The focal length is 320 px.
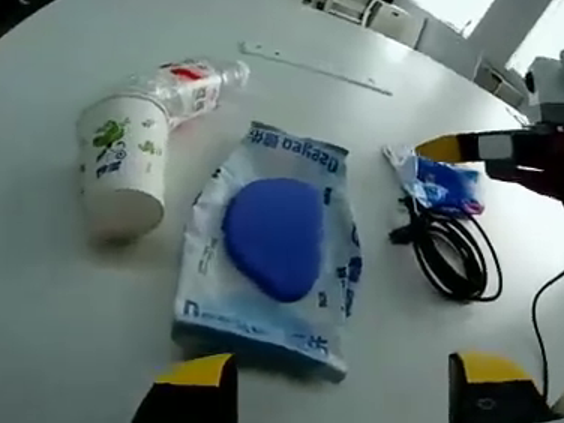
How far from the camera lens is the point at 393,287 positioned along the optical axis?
239mm

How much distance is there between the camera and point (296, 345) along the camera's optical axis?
166mm

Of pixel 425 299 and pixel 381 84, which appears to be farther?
pixel 381 84

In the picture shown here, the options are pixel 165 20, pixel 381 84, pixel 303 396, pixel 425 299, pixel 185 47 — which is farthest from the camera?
pixel 381 84

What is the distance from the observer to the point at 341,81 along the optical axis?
495 millimetres

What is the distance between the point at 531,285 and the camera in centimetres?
30.5

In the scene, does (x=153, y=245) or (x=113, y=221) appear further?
(x=153, y=245)

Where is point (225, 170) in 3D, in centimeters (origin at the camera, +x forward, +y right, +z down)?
(25.1, -4.6, -3.3)

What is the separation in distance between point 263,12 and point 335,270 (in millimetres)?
685

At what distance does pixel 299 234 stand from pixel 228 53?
1.108ft

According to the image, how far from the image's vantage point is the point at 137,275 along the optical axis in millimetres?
182

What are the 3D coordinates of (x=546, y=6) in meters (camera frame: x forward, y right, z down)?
(1.587, 2.169, -1.874)

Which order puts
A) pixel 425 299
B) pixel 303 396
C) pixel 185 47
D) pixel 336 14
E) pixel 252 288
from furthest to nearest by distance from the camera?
pixel 336 14 → pixel 185 47 → pixel 425 299 → pixel 252 288 → pixel 303 396

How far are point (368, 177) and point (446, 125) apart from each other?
0.35 meters

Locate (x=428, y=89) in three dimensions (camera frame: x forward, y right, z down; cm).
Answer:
(69.6, 35.6, -31.5)

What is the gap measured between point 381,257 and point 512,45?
9.951 feet

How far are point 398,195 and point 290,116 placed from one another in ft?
0.51

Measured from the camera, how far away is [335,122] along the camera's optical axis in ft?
1.28

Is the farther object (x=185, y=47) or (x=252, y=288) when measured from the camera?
(x=185, y=47)

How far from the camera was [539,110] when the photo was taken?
7.53 inches

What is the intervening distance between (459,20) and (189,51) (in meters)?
3.62

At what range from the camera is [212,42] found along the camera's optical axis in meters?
0.44

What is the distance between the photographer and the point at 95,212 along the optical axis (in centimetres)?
16.7
